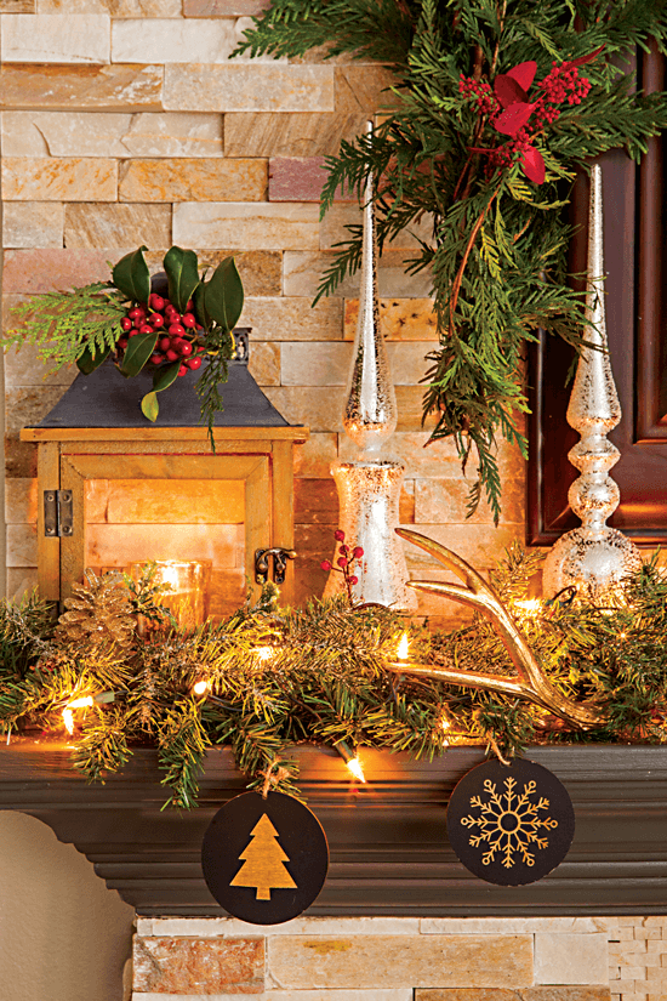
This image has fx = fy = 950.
Tell me if the mercury glass candlestick at column 371, row 434 would slide into a 10 cm opening without touching the sides. (yes/no)
=> yes
will need to grip the wooden lantern at column 164, row 484, how wide is it
Reply in plain English.
=> Somewhere near 21.9 cm.
The black round ornament at column 264, row 858 and the mercury glass candlestick at column 371, row 434: which of them is farther from the lens? Reply in plain English.
=> The mercury glass candlestick is deeper.
The black round ornament at column 264, row 858: how wide? Reply in plain English.
=> Best guess: 9.5 cm.
Which is nearer in depth, the gold tree cutout or the wooden lantern at column 164, row 484? Reply in plain English.
=> The gold tree cutout, by the look of it.
Next: overall length of the gold tree cutout. Reply in plain English.
=> Probably 6.3 cm.
At what distance from the camera does the antler at column 509, row 637 appear? Reply in plain English.
=> Maybe 71.9 cm.
